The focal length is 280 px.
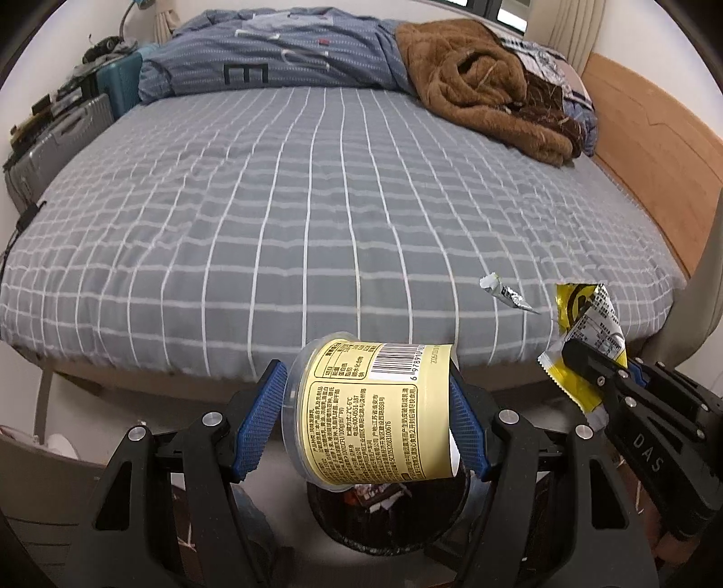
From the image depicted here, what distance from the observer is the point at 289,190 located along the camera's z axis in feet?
1.106

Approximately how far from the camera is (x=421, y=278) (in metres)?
0.271

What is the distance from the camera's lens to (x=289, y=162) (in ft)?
1.232

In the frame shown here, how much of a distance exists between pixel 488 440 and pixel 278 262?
23.8 centimetres

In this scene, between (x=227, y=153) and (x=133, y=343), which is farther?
(x=227, y=153)

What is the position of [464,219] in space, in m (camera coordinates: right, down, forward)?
(0.142, -0.104, 0.344)

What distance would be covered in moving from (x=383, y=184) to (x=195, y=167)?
29.9cm

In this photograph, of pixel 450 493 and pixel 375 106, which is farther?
pixel 375 106

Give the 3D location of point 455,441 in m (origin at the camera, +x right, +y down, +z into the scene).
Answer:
(0.035, 0.052, 0.087)

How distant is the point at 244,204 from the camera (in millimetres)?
304

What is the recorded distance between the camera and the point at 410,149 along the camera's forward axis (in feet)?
1.509

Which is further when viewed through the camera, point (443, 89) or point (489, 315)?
point (443, 89)

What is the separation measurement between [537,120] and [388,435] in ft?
2.941

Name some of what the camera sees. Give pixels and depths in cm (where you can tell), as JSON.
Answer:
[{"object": "bed", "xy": [316, 204], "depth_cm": 32.7}, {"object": "black trash bin", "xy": [387, 514], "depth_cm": 44.3}, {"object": "small silver wrapper scrap", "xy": [504, 295]}, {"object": "blue duvet", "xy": [280, 53]}, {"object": "wooden headboard", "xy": [654, 149]}, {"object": "pale yellow yogurt cup", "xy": [371, 410], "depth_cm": 9.7}]

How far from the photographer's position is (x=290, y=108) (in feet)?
1.833

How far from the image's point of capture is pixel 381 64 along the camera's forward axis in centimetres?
66.9

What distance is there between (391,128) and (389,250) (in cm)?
40.4

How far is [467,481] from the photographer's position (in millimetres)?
386
